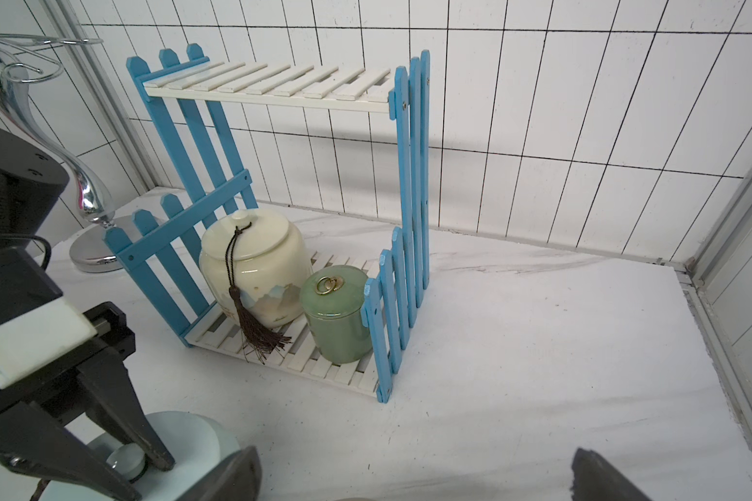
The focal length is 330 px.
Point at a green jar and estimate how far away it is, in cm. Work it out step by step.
Pixel: (331, 292)
Opposite edges: (333, 265), (338, 363)
Size in the image = √((338 − 333)² + (363 − 265)²) = 98 px
Real size ≈ 11.1 cm
Distance from the camera = focal length × real size ÷ size in the image = 330 × 11.1 ÷ 98 = 37.4 cm
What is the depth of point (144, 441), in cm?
20.4
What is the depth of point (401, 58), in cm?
52.2
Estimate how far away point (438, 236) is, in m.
0.622
